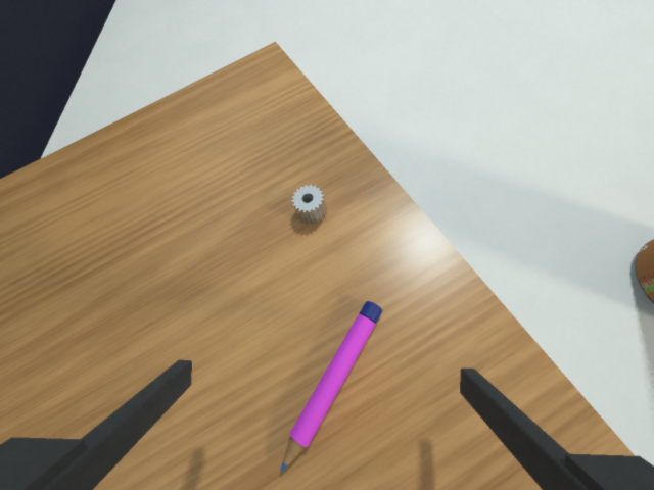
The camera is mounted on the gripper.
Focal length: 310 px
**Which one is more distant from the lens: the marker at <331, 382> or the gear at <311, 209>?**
the gear

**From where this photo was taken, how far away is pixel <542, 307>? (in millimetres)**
171 millimetres

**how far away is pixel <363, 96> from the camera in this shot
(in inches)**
10.1 inches

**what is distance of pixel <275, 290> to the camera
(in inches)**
7.7 inches

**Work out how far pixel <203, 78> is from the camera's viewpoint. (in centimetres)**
29.4 centimetres

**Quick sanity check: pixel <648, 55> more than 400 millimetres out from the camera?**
no

